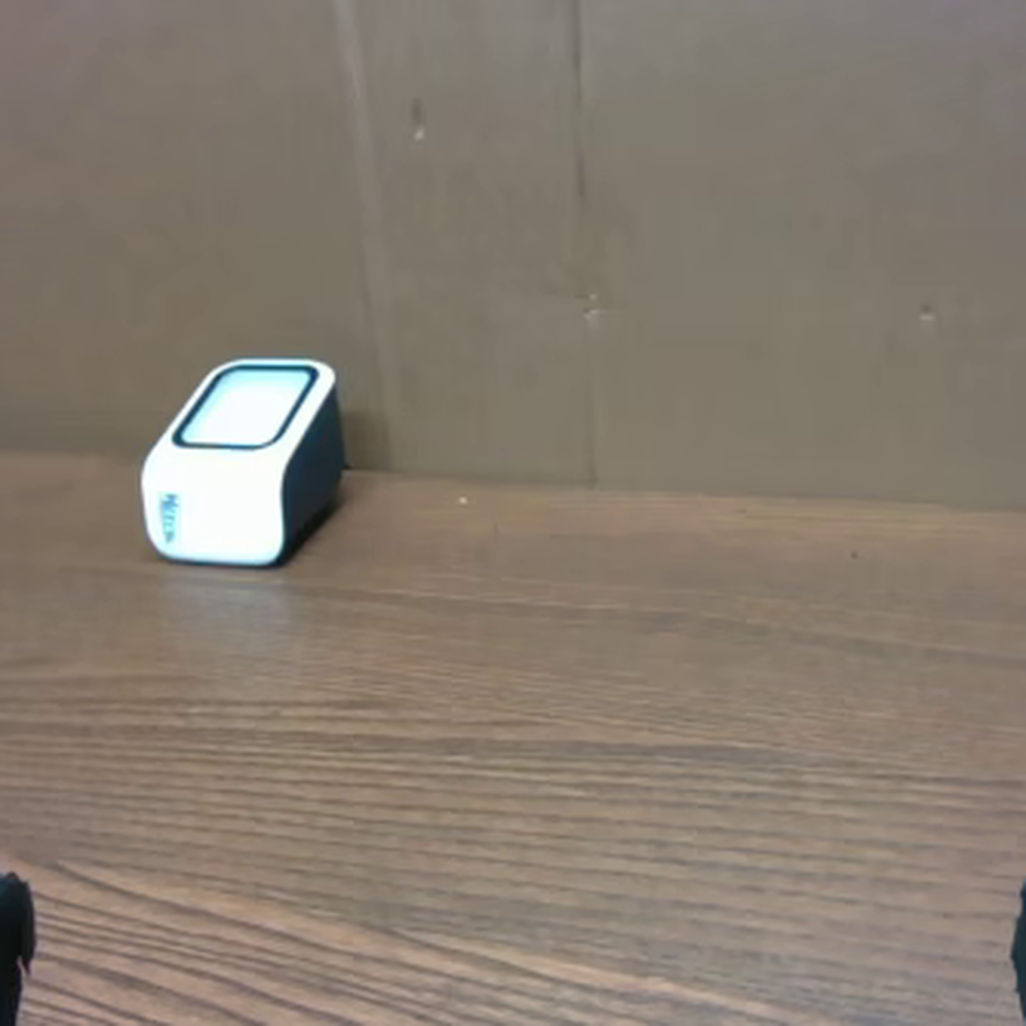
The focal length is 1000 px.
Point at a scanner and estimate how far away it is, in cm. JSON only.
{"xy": [244, 462], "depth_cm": 55.7}
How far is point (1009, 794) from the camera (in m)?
0.368
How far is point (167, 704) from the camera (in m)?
0.455
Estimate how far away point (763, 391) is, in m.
0.597
